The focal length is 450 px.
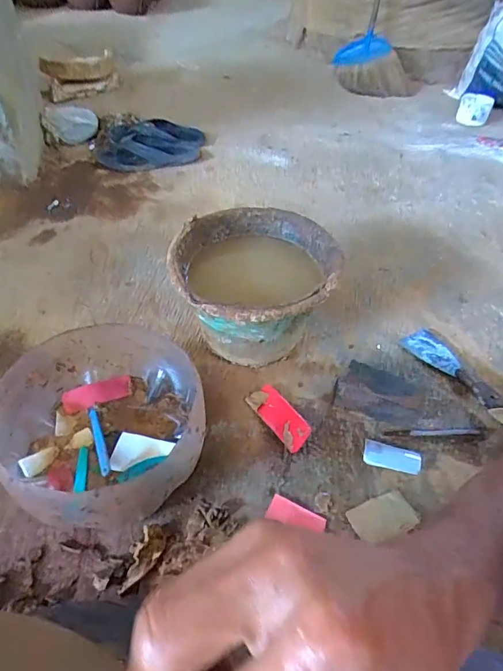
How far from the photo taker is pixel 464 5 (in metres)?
1.669

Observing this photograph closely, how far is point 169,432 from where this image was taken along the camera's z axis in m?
0.617

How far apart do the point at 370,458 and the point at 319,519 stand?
0.115 meters

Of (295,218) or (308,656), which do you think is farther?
(295,218)

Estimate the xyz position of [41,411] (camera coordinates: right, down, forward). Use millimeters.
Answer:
(-283, 103, 606)

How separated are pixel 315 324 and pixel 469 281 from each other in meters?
0.339

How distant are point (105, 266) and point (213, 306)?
0.425m

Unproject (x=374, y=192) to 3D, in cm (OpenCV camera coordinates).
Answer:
(29.6, -34.5, 108.2)

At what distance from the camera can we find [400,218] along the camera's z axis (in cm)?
102.1

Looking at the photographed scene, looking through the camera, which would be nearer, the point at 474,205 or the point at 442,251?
the point at 442,251

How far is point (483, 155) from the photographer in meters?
1.281

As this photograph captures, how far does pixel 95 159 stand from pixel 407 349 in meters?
0.937

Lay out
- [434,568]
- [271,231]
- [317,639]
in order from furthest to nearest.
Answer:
[271,231] > [434,568] > [317,639]

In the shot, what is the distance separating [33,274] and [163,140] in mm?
547

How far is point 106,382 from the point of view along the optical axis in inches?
25.76

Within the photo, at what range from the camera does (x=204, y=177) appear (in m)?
1.190

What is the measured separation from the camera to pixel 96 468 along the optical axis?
563 mm

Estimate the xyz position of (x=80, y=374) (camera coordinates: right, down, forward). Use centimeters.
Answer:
(-24.5, 5.6, 64.4)

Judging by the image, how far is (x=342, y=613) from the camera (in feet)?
0.474

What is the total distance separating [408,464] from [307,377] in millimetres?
189

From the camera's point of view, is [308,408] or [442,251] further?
[442,251]

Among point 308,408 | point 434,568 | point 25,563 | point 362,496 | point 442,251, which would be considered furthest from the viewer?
point 442,251

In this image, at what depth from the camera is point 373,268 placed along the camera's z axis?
35.48 inches
